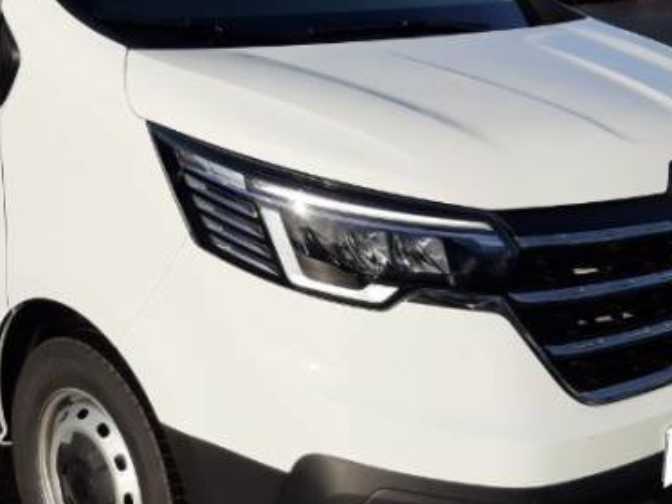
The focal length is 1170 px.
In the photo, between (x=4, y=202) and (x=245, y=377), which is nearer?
(x=245, y=377)

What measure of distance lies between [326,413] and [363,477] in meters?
0.14

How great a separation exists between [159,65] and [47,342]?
75 cm

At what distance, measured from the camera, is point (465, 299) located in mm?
2237

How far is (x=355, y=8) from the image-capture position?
3.22 metres

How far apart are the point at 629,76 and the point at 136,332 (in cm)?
140

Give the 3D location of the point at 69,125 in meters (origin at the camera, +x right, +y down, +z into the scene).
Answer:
(-0.60, -0.29, 2.60)

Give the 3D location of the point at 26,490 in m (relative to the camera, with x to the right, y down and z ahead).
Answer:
(-0.82, 0.63, 3.03)

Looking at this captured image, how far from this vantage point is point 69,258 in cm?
261

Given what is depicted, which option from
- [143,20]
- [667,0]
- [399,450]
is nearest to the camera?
[399,450]

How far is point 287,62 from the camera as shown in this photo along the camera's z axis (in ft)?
8.77

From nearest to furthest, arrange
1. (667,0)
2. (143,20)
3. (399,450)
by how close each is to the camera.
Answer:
(399,450) < (143,20) < (667,0)

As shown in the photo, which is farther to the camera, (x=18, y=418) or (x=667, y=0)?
(x=667, y=0)

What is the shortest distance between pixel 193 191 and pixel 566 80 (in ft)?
3.27

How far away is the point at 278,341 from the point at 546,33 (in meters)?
1.53

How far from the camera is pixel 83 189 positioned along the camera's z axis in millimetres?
2566

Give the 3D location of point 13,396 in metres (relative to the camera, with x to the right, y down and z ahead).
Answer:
(-0.84, 0.38, 2.99)

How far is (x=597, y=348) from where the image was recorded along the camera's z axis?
236 centimetres

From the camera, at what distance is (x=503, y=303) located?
225 centimetres

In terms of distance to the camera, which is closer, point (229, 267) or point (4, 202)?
point (229, 267)

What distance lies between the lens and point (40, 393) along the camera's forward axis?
2.85 metres

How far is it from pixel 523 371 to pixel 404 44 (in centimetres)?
105

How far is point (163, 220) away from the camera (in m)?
2.39
